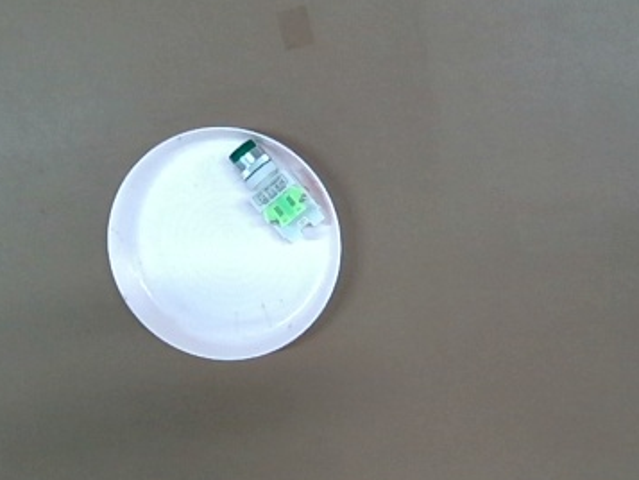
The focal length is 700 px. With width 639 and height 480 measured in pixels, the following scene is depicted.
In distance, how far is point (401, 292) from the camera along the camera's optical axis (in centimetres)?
55.8

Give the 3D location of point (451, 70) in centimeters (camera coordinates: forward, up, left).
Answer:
(53.0, 13.0, -10.2)

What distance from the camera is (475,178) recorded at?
53.9 centimetres

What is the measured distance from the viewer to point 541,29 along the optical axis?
0.518m

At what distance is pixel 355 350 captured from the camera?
1.866ft

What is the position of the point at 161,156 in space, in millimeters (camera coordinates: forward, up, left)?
(554, 65, 123)

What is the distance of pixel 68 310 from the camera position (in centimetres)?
59.1

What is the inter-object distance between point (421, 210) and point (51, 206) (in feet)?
0.988

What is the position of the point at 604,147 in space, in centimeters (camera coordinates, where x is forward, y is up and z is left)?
(52.5, 7.2, -22.1)

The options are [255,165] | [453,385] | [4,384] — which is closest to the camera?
[255,165]

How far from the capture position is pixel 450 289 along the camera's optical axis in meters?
0.553

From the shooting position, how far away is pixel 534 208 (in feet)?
1.762

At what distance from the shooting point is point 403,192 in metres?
0.547

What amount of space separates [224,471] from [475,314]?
252 mm

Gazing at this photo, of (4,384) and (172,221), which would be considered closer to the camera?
(172,221)

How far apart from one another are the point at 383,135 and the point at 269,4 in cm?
13.3

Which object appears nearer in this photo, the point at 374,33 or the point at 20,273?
the point at 374,33

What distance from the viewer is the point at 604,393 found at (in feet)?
1.806

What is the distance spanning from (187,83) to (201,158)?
0.196 feet

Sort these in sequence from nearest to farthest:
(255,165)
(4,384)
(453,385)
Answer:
(255,165)
(453,385)
(4,384)

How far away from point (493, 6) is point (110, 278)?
1.228 feet

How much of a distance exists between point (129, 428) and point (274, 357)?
142 mm

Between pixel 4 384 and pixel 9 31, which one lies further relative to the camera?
pixel 4 384
